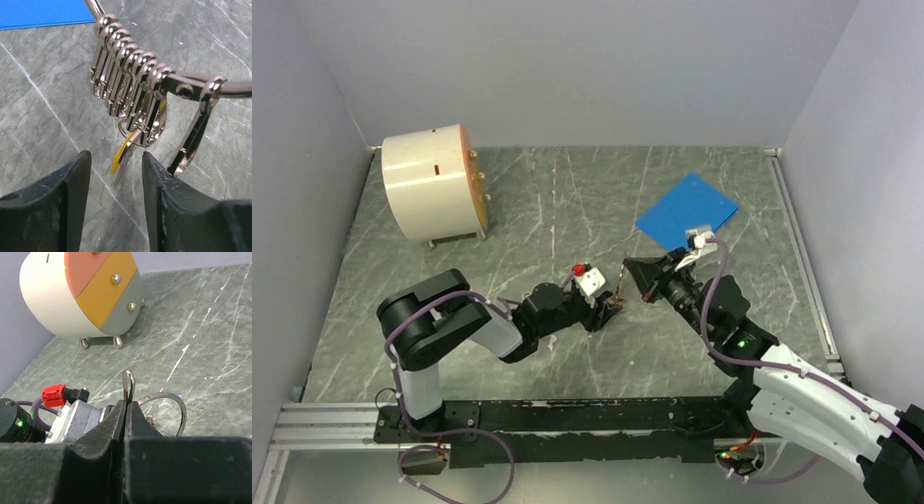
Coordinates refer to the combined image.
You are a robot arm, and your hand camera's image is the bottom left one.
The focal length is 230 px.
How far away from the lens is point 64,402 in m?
0.212

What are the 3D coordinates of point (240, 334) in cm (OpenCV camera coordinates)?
(21.8, -8.2, 42.0)

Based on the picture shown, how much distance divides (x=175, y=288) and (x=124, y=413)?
1.898ft

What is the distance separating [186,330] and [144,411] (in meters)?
0.209

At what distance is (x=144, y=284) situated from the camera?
714mm

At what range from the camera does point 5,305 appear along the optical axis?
694mm

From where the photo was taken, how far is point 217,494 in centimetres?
2.9

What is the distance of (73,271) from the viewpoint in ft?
1.395

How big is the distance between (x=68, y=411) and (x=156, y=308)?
0.481m

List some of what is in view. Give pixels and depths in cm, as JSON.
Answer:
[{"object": "red connector", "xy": [52, 392], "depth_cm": 21.2}]

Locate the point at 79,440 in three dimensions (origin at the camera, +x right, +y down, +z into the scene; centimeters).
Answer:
(-1.7, 2.3, 8.4)

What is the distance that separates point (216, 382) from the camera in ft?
1.264

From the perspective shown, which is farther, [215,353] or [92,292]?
[92,292]

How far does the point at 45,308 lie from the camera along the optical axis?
1.675 ft

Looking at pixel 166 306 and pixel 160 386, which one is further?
pixel 166 306

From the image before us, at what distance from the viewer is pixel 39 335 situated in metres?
0.784

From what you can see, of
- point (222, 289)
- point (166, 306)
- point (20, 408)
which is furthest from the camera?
point (166, 306)

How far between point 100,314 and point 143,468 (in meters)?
0.481
